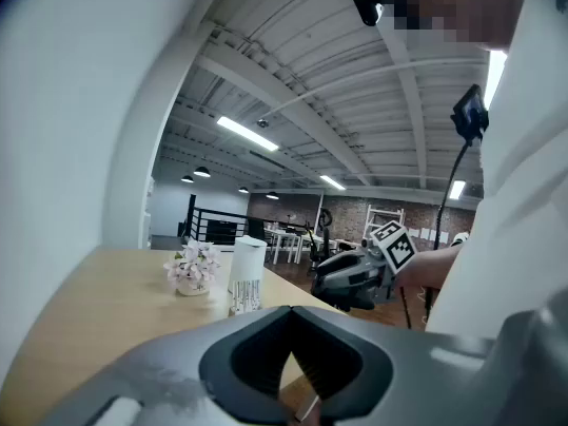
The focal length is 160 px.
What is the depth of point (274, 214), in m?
4.884
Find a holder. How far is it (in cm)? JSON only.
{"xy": [245, 292], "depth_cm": 45.0}
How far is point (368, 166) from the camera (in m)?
3.759
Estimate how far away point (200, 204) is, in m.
4.486
